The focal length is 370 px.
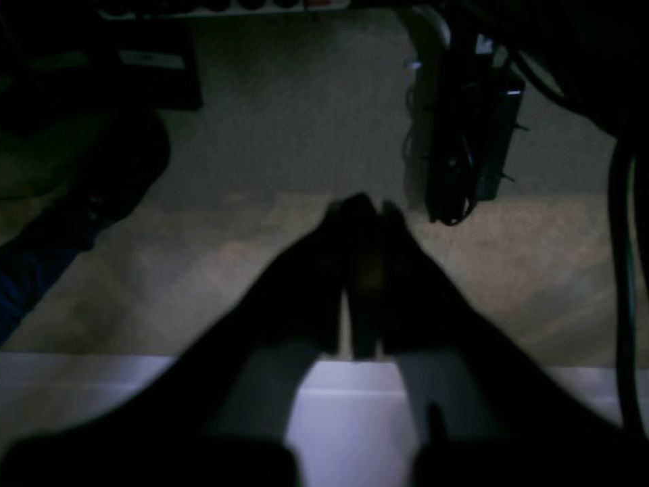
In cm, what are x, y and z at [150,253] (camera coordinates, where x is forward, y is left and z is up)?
(84.0, 38.0, -2.3)

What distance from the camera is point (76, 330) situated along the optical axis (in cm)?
107.9

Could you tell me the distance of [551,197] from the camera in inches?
25.49

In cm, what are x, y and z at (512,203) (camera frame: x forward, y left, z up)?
(66.2, -35.3, 7.6)

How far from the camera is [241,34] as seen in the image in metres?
0.526

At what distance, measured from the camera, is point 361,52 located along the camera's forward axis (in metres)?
0.522

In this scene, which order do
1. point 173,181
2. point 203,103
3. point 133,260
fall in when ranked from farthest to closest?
point 133,260 > point 173,181 > point 203,103

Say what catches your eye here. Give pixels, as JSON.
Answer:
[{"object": "black power adapter", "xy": [470, 135]}]

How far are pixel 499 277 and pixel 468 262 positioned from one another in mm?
90

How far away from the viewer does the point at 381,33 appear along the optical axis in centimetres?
50.1

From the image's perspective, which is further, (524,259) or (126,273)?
(126,273)

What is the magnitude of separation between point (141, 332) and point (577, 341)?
1168mm

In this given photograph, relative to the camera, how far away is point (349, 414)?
935 millimetres

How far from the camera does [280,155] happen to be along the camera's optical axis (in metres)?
0.649

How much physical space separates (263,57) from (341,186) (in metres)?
0.241

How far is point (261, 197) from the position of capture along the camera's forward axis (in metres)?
0.711

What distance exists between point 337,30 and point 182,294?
0.691m

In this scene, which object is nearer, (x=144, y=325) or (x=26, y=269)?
(x=26, y=269)
